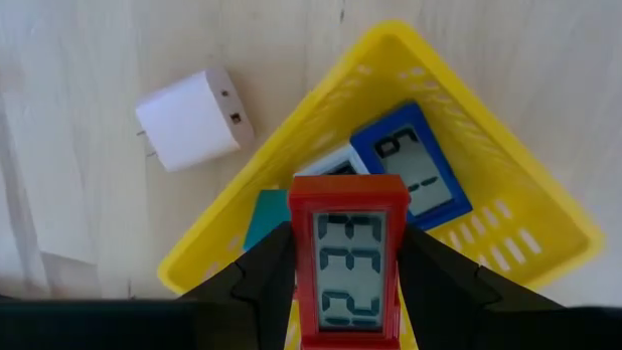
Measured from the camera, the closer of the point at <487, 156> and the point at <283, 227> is the point at <283, 227>.
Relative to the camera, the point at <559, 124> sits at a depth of 156mm.
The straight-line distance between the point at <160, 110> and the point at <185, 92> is 16mm.
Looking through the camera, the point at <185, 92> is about 156mm away.
